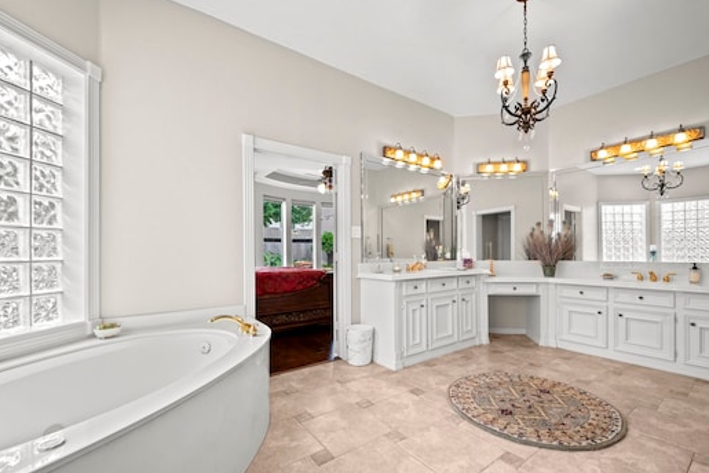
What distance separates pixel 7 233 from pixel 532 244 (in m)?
4.70

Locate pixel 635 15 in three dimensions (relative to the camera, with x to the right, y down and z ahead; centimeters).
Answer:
(232, -182, 261)

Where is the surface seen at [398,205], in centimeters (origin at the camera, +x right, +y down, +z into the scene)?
(55, -37, 394)

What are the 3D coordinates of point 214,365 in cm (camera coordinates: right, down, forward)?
(-66, 61, 157)

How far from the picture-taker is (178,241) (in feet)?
8.46

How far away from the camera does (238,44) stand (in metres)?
2.93

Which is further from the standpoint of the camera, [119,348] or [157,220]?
[157,220]

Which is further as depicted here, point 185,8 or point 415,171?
point 415,171

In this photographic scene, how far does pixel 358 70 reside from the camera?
357 centimetres

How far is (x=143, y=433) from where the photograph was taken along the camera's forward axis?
1142 millimetres

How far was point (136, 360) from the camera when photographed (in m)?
2.08

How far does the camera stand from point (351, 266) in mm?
3510

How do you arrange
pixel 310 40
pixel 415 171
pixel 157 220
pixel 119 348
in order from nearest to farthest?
pixel 119 348 → pixel 157 220 → pixel 310 40 → pixel 415 171

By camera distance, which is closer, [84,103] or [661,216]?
[84,103]

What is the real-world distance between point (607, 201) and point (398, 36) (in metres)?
2.92

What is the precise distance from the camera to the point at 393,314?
3.11m

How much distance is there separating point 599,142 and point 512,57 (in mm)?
1516

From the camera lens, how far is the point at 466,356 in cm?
341

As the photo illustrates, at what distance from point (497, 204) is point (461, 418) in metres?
2.97

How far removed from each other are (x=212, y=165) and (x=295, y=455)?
2.20 metres

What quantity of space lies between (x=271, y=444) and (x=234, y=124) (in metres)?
2.45

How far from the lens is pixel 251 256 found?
9.52 ft

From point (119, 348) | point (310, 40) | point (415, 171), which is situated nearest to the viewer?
point (119, 348)
